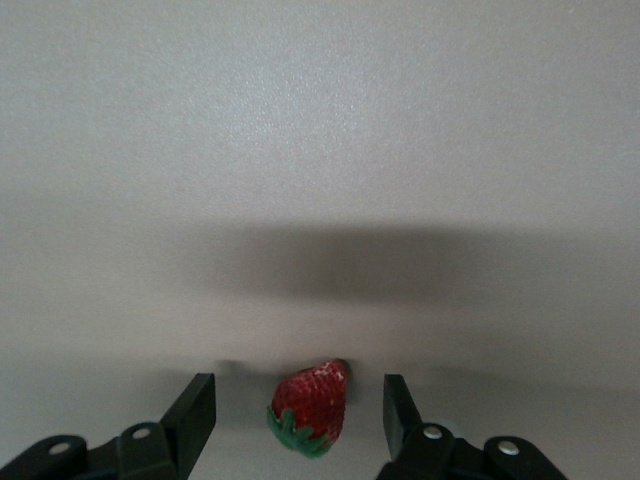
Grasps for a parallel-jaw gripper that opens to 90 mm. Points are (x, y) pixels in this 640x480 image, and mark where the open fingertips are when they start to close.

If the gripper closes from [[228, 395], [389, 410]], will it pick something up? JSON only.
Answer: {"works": true}

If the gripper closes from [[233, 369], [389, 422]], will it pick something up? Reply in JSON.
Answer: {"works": true}

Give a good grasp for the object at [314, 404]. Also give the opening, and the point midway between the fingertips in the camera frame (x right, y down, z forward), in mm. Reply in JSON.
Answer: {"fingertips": [[246, 387], [372, 408]], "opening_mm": 53, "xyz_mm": [-6, 64, 160]}

